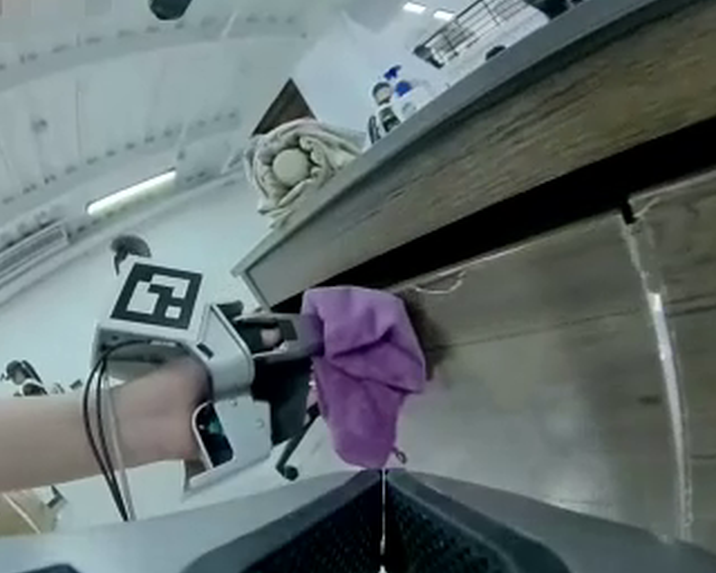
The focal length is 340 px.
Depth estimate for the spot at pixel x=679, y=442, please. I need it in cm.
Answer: 16.2 centimeters
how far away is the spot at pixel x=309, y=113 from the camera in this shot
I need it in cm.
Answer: 405.1 centimeters
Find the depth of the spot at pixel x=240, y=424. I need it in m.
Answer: 0.203 meters
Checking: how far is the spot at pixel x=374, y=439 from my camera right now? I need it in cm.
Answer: 26.7 centimeters
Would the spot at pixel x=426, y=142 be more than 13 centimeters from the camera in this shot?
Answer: yep
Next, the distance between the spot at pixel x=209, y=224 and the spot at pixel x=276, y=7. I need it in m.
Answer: 3.109 meters
